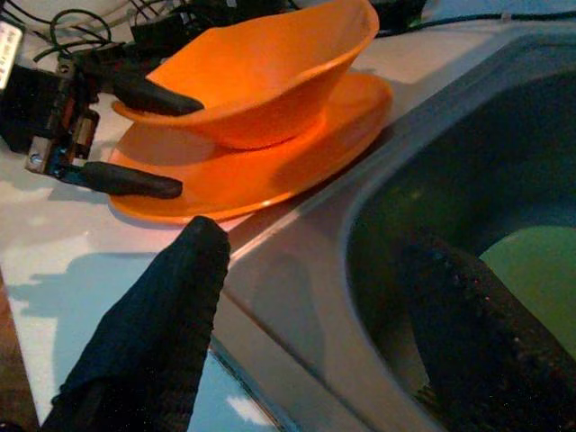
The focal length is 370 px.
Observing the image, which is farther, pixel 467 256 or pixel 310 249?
pixel 310 249

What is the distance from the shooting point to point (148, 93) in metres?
0.225

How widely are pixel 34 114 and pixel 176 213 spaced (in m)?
0.092

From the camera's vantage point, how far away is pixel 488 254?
34.2 centimetres

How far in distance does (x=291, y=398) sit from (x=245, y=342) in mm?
30

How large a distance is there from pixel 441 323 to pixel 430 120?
0.217m

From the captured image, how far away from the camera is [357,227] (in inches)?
7.42

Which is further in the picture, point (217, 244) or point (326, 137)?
point (326, 137)

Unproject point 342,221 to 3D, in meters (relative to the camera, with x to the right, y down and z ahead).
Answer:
(0.031, 0.006, 0.189)

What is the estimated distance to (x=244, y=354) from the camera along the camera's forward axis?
0.139m

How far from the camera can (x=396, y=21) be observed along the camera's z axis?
0.442m

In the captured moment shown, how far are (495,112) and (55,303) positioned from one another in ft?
1.074

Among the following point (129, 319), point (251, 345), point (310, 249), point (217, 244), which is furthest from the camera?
point (310, 249)

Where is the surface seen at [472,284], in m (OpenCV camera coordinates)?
(0.036, 0.014, 0.068)

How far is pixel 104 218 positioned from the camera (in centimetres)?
24.9

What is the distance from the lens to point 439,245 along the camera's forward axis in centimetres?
8.2

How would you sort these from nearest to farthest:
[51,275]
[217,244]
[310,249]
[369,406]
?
[217,244] → [369,406] → [310,249] → [51,275]

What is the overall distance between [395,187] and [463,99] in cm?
11.5

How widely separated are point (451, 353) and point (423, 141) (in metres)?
0.193

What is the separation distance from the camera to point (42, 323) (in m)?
0.187

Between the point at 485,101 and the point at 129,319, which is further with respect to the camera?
the point at 485,101

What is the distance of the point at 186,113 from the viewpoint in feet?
0.750

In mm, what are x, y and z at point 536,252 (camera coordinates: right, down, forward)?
(237, 38, 330)
